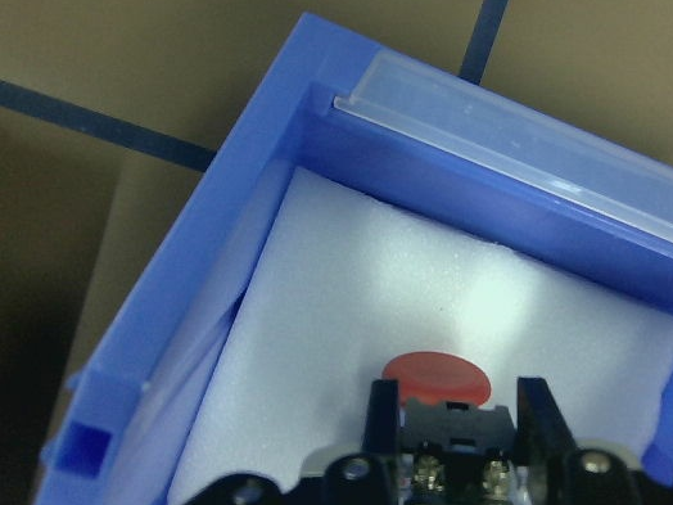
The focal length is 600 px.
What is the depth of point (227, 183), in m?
0.150
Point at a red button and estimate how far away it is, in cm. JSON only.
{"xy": [432, 378], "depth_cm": 20.9}
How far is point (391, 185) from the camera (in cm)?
21.6
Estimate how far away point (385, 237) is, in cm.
22.7
